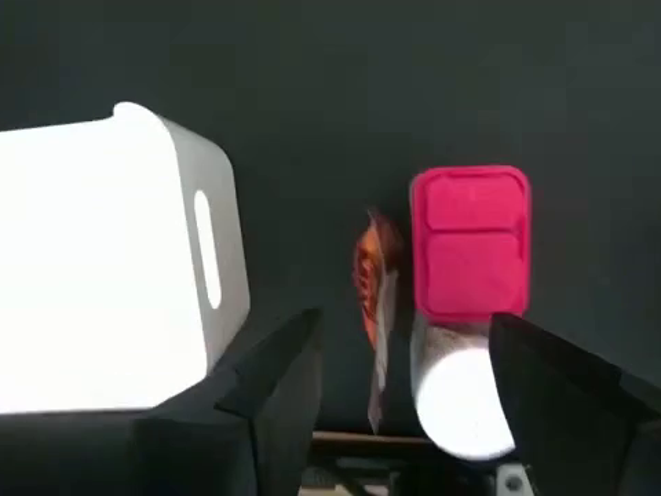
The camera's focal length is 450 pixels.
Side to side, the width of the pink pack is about five centimetres.
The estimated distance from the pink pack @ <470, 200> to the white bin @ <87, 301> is eighteen centimetres.
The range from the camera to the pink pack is eighteen centimetres.
